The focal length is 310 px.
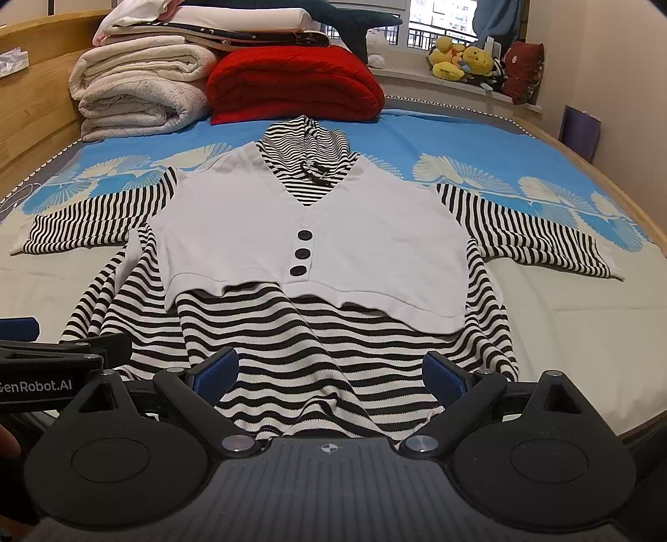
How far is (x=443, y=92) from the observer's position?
1.245m

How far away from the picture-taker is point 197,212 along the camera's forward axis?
18.58 inches

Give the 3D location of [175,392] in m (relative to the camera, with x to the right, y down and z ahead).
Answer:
(-0.042, 0.031, 0.073)

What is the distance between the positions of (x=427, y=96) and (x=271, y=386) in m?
1.494

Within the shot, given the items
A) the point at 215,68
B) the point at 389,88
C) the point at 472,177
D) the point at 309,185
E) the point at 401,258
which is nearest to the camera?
the point at 401,258

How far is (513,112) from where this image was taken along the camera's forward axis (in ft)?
4.150

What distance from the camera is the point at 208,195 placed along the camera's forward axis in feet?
1.688

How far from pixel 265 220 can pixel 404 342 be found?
0.277 m

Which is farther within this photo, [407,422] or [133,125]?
[133,125]

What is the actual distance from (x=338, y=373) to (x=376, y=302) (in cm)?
11.1

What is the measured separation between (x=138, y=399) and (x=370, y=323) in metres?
0.266

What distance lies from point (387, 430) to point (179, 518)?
0.735ft

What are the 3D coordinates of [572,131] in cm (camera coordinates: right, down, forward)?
(116.2, -71.5, 104.2)

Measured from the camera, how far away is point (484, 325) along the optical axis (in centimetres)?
30.2

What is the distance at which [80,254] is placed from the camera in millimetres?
390

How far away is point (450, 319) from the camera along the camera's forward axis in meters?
0.321

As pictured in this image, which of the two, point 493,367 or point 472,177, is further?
point 472,177

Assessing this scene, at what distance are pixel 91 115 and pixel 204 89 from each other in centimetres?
46.8

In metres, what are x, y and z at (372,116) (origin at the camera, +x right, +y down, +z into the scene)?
(0.135, -0.534, 0.922)

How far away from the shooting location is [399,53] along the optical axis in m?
1.512

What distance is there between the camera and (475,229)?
0.455 meters

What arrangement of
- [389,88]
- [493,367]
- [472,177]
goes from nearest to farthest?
[493,367]
[472,177]
[389,88]

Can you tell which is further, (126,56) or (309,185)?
(126,56)
